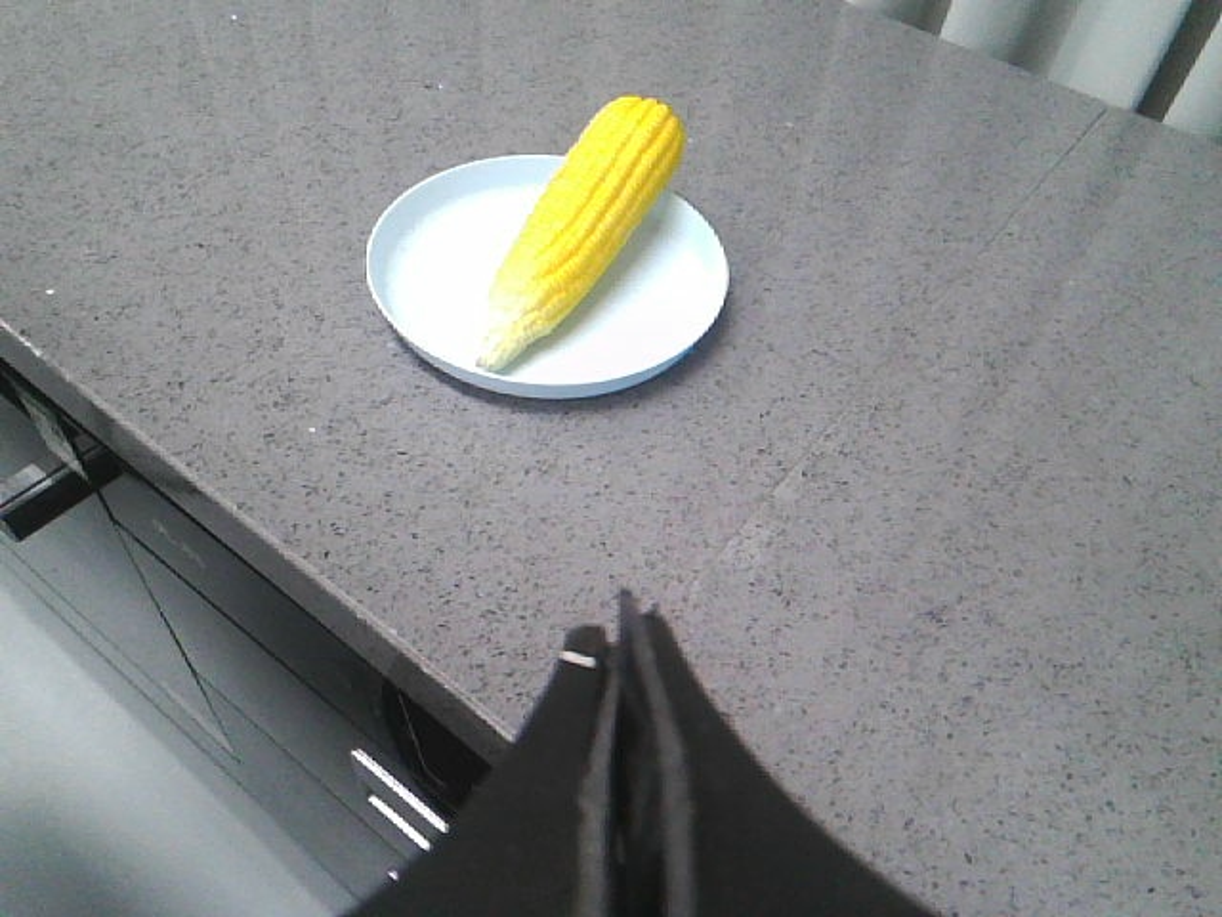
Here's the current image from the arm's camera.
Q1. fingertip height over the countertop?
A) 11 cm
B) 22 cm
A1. B

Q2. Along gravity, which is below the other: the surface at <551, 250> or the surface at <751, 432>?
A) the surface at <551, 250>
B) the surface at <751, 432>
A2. B

